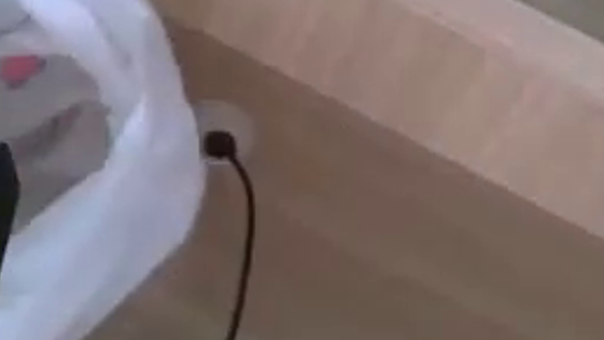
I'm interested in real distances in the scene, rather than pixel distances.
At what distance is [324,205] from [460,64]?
0.436 ft

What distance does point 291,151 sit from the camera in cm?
56.4

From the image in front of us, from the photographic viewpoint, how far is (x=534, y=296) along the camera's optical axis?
0.55m

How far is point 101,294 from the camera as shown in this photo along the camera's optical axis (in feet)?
1.28

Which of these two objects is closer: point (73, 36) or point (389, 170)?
point (73, 36)

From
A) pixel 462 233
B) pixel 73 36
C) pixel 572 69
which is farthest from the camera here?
pixel 462 233

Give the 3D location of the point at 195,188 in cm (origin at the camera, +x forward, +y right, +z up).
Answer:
(44.0, -6.2, -1.1)

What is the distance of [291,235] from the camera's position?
52.3 centimetres

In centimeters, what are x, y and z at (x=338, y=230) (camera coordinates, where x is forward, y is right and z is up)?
(53.6, 2.4, -4.2)

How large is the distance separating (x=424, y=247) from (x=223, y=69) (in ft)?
0.66

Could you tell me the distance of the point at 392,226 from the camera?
55.1 centimetres

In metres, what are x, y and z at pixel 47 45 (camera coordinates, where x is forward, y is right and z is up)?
(0.476, -0.160, 0.078)

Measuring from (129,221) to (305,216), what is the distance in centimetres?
18.0

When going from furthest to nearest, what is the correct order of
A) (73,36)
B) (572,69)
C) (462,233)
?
(462,233), (73,36), (572,69)

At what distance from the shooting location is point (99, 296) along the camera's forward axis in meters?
0.39

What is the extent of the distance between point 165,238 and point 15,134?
0.13 m

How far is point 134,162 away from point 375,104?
10.17 inches

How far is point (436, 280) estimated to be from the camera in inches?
21.11

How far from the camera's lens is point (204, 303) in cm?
47.8

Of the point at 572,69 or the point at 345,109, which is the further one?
the point at 345,109

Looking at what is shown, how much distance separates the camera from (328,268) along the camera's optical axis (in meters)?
0.52

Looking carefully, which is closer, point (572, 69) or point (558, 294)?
point (572, 69)

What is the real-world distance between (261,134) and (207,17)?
0.10 metres
